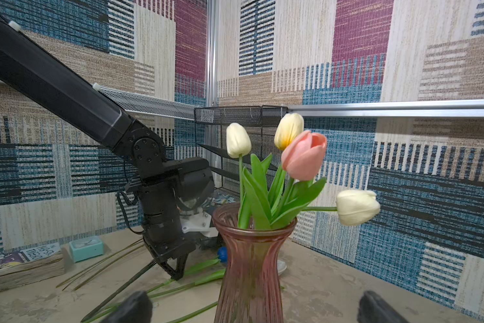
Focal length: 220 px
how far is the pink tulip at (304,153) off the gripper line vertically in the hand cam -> up by 27 mm
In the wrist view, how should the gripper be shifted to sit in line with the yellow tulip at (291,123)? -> right by 47 mm; up by 27 mm
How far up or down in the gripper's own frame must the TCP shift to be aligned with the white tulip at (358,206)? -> down by 34 mm
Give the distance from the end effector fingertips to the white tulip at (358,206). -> 169 mm
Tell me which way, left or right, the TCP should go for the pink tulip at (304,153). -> right
